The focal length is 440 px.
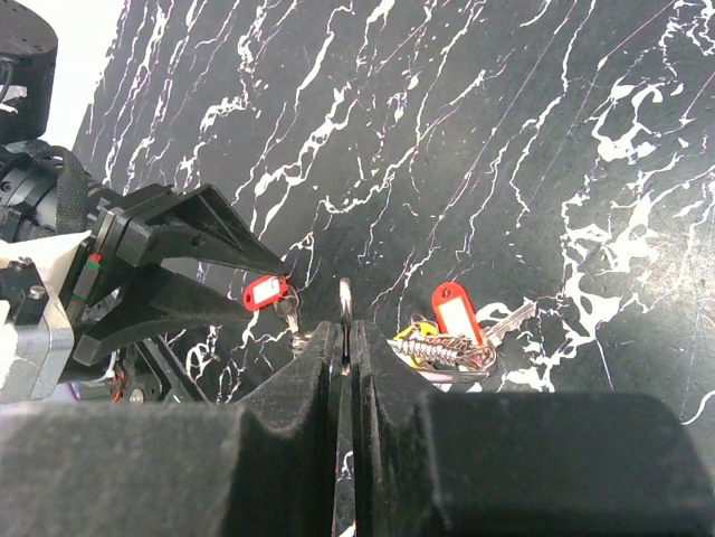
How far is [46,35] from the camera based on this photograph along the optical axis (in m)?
0.21

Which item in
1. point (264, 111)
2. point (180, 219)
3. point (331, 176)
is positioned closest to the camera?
point (180, 219)

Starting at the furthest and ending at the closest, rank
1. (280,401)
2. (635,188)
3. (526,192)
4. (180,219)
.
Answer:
1. (180,219)
2. (526,192)
3. (635,188)
4. (280,401)

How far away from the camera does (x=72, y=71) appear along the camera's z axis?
0.56 m

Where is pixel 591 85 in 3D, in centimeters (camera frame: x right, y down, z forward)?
(12.5, -10.0, 23.2)

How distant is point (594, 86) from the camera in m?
0.23

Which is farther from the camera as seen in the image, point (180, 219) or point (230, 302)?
point (230, 302)

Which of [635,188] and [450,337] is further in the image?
[450,337]

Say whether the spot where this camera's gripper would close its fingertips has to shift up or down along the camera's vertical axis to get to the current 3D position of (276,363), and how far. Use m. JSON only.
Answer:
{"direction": "down", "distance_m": 0.053}

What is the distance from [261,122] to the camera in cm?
37.1

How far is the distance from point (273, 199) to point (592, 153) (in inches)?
9.07

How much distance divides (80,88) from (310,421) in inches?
26.26

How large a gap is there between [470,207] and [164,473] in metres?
0.25

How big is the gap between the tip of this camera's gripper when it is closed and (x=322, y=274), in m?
0.17

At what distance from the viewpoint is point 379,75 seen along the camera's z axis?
0.31 metres

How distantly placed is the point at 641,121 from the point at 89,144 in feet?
1.91

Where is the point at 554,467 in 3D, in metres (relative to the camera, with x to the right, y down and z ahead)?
(0.014, 0.014, 0.031)

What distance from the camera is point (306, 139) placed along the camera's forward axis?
34.1 cm

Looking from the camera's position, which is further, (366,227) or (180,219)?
(366,227)

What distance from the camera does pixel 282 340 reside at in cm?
33.8

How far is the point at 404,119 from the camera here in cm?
29.4

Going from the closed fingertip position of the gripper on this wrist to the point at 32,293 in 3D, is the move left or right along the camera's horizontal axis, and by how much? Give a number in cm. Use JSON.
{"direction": "left", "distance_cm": 12.4}

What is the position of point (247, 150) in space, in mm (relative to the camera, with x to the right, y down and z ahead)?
(-96, -105, 378)

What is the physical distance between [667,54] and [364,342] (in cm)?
21.9

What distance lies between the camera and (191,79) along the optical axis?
0.43m

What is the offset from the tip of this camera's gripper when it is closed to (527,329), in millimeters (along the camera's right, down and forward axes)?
(101, 14, 91)
